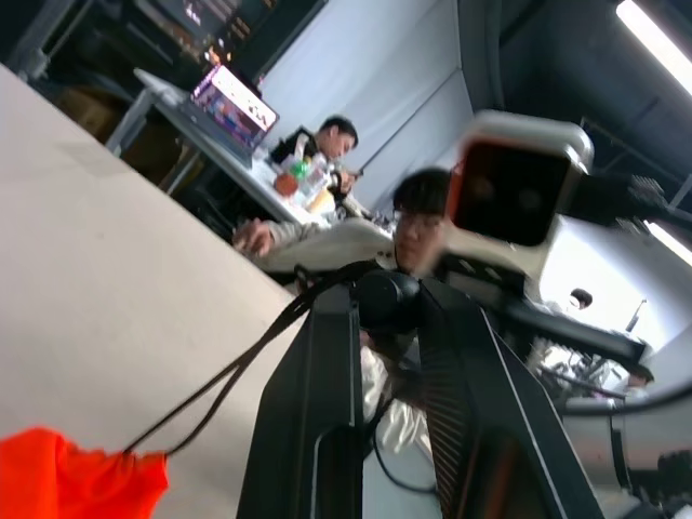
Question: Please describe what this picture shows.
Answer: A tilted view past a black gripper shows a pale tabletop with bright orange fabric at its edge, while people sit in a workspace behind it with a laptop on another table.

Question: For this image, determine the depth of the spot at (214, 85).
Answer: 143.1 cm

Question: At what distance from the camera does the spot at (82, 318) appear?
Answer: 30.5 cm

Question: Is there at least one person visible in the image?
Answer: Yes, at least one person is visible in the image.

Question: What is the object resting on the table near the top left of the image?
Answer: An open laptop.

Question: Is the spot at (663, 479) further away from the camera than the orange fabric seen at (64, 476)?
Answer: yep

